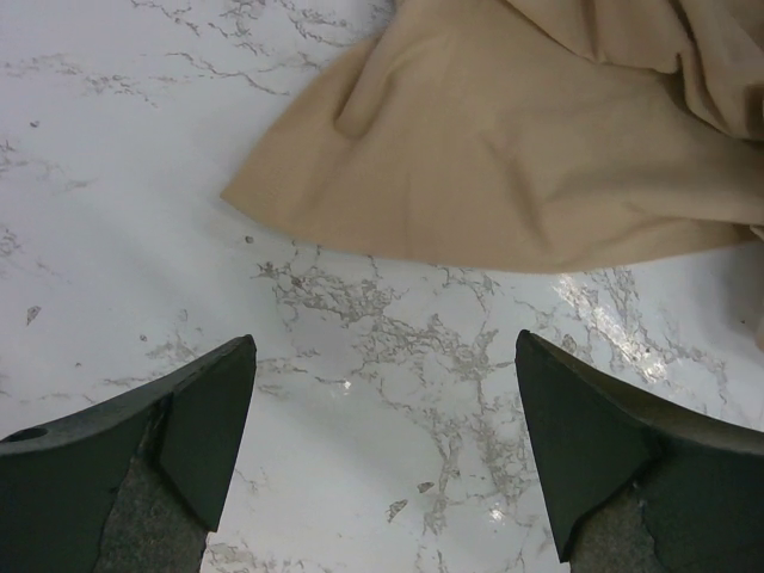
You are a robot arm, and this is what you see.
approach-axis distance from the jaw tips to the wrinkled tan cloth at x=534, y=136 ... 149 mm
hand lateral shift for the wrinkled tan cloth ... 83 mm to the right
